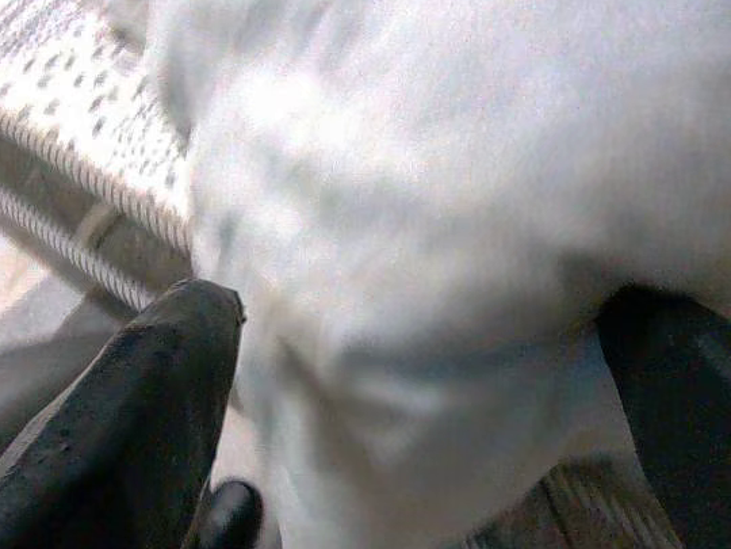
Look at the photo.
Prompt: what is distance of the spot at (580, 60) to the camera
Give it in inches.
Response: 2.7 inches

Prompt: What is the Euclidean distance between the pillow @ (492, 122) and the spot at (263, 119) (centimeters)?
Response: 6.0 centimeters

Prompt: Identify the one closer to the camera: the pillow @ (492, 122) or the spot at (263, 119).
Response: the pillow @ (492, 122)

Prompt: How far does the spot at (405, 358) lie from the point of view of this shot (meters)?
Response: 0.093 meters

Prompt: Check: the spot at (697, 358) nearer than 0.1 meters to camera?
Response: yes

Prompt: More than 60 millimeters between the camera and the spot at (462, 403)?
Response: yes

